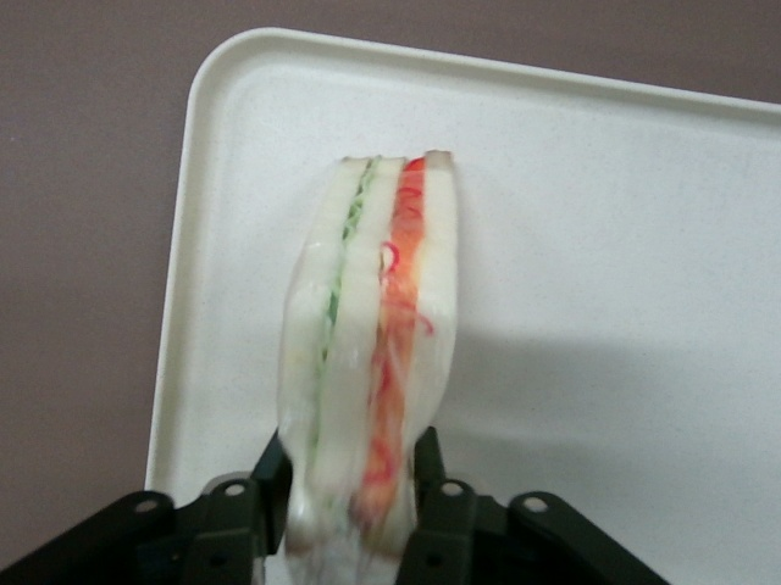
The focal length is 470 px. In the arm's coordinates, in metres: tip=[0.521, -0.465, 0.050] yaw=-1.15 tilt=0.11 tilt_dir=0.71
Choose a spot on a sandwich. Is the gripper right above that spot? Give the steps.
Sandwich: at (372, 343)
Spot straight below the gripper: (358, 450)
Gap right in the image ≈ 0.008 m
Gap up in the image ≈ 0.043 m
Image right, in the arm's axes = (cos(yaw), sin(yaw)) = (cos(-1.15), sin(-1.15)) = (0.408, -0.913)
Image up, in the arm's axes = (-sin(yaw), cos(yaw)) = (0.913, 0.408)
Move = gap right · image right + gap up · image up = 0.008 · (0.408, -0.913) + 0.043 · (0.913, 0.408) = (0.043, 0.010) m
Goal = tip + move = (0.521, -0.465) + (0.043, 0.010) = (0.564, -0.455) m
Distance to move = √(0.043² + 0.010²) = 0.044 m
Lined up (within 0.02 m)? 0.044 ≥ 0.02, so no
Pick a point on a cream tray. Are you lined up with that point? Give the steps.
Cream tray: at (609, 244)
Spot straight below the gripper: (358, 450)
Gap right in the image ≈ 0.106 m
Gap up in the image ≈ 0.072 m
Image right, in the arm's axes = (cos(yaw), sin(yaw)) = (cos(-1.15), sin(-1.15)) = (0.408, -0.913)
Image up, in the arm's axes = (-sin(yaw), cos(yaw)) = (0.913, 0.408)
Move = gap right · image right + gap up · image up = 0.106 · (0.408, -0.913) + 0.072 · (0.913, 0.408) = (0.109, -0.067) m
Goal = tip + move = (0.521, -0.465) + (0.109, -0.067) = (0.630, -0.532) m
Distance to move = √(0.109² + (-0.067)²) = 0.128 m
Lined up (within 0.02 m)? 0.128 ≥ 0.02, so no
